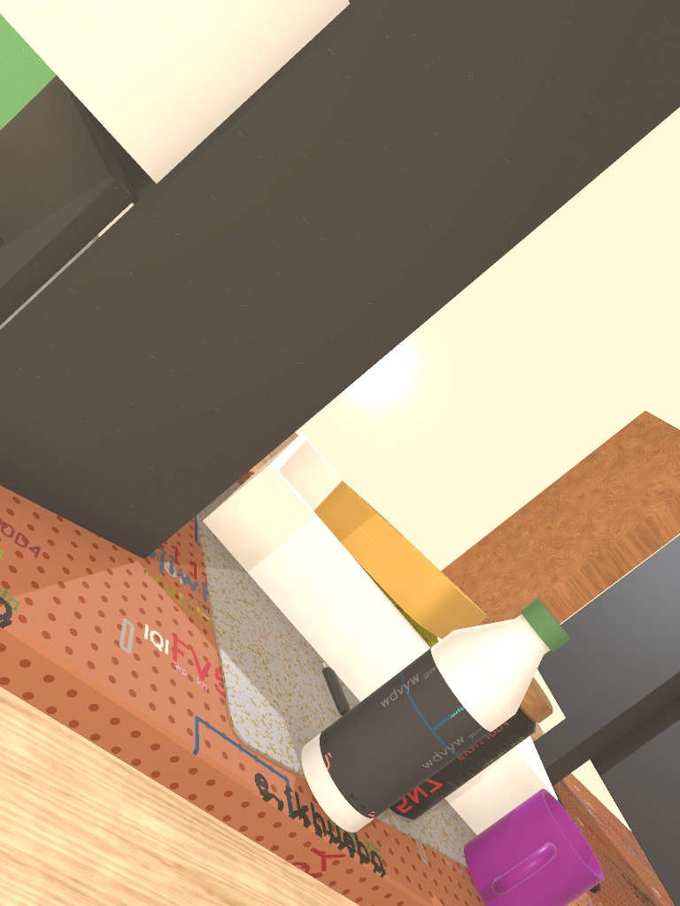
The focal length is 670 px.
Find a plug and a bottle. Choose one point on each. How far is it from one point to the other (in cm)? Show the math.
Plug: pixel (336, 689), depth: about 52.4 cm
Bottle: pixel (427, 716), depth: about 38.6 cm
Gap in the image plane: about 6.4 cm
Depth gap = 52.4 - 38.6 = 13.8 cm
Total distance = sqrt(gap in the image plane^2 + depth gap^2) = sqrt(6.4^2 + 13.8^2) = 15.2 cm
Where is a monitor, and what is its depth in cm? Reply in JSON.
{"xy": [629, 709], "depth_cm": 81.1}
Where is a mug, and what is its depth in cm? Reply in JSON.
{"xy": [524, 840], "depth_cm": 50.0}
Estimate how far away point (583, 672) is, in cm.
96.5
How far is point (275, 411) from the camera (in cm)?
39.7
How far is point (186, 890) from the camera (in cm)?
112.6
